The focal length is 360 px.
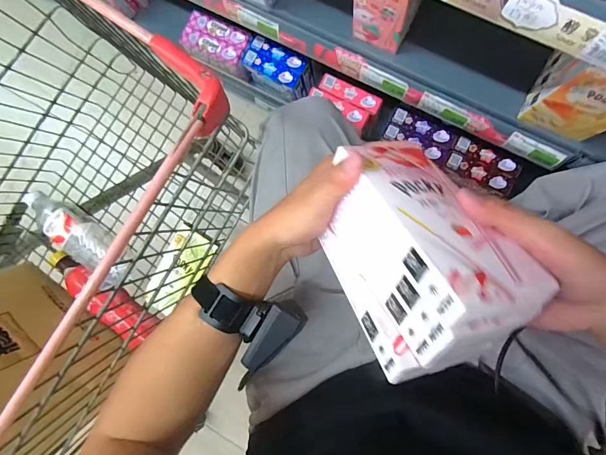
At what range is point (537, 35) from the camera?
0.321 meters

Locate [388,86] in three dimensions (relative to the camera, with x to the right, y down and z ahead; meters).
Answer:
(0.134, -0.220, 0.565)

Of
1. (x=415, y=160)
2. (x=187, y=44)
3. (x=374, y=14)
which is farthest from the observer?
(x=187, y=44)

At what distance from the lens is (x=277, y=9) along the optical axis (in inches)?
22.32

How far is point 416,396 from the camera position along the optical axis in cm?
33.8

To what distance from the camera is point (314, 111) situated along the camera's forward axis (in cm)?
45.4

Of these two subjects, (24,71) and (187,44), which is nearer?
(24,71)

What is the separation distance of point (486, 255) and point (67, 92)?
2.127 ft

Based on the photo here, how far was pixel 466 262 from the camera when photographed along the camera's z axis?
0.666 ft

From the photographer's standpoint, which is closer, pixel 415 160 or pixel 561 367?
pixel 415 160

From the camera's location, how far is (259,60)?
2.513ft

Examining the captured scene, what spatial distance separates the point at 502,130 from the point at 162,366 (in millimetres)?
541

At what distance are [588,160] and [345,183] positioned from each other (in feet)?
1.493

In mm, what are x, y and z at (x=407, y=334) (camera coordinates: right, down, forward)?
(67, 69, 231)

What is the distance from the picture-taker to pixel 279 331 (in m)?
0.317

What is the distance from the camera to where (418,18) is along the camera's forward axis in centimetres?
56.1

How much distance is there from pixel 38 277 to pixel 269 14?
1.936 ft

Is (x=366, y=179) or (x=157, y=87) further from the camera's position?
(x=157, y=87)

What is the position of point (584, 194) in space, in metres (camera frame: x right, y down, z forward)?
(0.371, -0.044, 0.475)

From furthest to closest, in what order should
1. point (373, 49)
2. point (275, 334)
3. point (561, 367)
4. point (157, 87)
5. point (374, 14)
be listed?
1. point (157, 87)
2. point (373, 49)
3. point (374, 14)
4. point (561, 367)
5. point (275, 334)

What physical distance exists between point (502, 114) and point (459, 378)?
0.374 metres

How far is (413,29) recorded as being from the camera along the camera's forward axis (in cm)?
56.7

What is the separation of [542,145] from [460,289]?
0.445 metres
